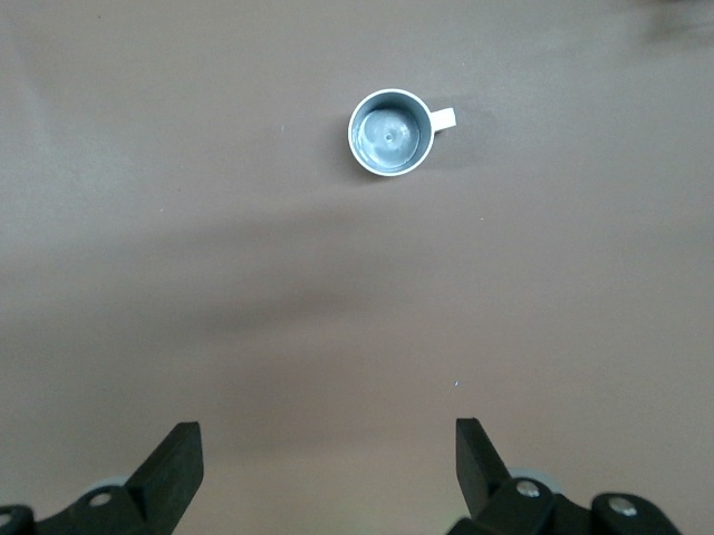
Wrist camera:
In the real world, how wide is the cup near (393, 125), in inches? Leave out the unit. 3.5
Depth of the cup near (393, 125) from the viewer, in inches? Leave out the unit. 19.3
